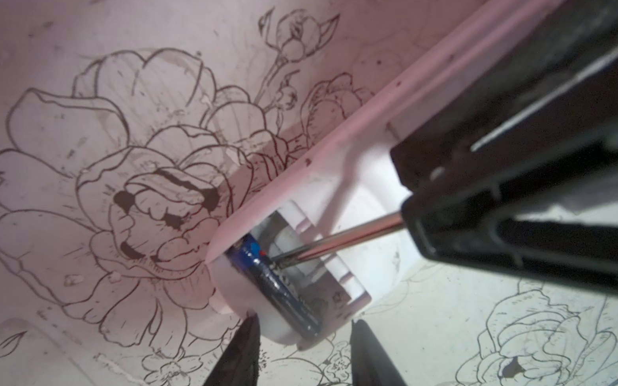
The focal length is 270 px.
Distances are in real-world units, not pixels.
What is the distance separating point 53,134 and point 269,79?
0.07 meters

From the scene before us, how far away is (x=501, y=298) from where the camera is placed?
0.454 feet

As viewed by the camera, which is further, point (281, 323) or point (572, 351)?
point (572, 351)

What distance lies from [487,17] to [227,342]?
0.511ft

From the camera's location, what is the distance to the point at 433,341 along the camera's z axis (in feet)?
0.46

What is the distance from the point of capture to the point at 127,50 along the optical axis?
0.08 metres

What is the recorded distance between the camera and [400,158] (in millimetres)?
67

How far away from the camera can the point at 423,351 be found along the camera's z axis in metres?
0.14

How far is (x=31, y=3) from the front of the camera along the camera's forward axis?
0.07 metres

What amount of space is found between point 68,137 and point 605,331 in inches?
10.87

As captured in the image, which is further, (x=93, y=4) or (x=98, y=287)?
(x=98, y=287)

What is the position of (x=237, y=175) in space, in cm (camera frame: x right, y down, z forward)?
(-2.6, -0.6, 9.5)

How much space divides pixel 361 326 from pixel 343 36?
0.09 meters

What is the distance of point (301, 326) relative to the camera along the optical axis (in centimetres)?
9.6

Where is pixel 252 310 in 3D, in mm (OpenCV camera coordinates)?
(-20, 38, 94)

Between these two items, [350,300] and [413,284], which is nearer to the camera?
[350,300]

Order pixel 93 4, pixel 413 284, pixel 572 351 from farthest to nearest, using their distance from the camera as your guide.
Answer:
1. pixel 572 351
2. pixel 413 284
3. pixel 93 4

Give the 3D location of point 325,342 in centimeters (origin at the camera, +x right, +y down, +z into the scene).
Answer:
(0.8, 6.6, 12.9)

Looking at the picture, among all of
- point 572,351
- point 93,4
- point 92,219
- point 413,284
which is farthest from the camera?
point 572,351

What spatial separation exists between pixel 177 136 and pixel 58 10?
1.70 inches

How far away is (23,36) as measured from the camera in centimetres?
7.2

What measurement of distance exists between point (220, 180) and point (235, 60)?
0.04 meters

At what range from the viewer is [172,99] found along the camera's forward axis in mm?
84
